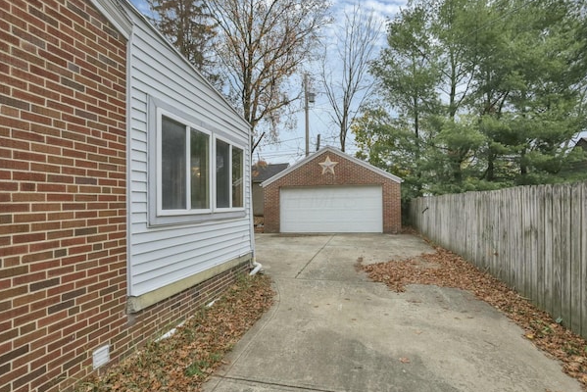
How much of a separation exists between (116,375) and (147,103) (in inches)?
103

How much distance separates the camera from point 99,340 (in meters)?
2.75

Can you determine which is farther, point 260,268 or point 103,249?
point 260,268

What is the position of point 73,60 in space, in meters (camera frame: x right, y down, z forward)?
(-1.77, -1.09, 2.60)

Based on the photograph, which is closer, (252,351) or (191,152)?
(252,351)

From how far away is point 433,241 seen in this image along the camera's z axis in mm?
11058

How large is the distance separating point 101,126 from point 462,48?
53.9ft

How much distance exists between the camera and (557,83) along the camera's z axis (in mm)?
13250

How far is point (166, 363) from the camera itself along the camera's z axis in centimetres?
304

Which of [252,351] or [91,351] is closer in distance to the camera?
[91,351]

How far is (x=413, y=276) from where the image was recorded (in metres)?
6.42

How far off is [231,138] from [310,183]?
9528 millimetres

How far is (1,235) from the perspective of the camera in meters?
2.01

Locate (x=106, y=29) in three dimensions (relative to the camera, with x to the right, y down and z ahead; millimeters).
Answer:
(-1699, -1508, 2922)

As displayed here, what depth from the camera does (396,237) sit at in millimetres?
12764

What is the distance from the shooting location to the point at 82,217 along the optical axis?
8.69 feet

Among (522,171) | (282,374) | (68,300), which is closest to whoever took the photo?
(68,300)

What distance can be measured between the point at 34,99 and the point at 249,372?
9.25 feet

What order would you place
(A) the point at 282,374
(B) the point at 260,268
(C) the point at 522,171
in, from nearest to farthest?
(A) the point at 282,374
(B) the point at 260,268
(C) the point at 522,171

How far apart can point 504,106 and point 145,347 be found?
55.4 ft

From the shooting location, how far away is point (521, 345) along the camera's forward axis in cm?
347

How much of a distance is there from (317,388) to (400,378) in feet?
2.48

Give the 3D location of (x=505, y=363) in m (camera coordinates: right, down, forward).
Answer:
(2.07, 1.63, 3.10)
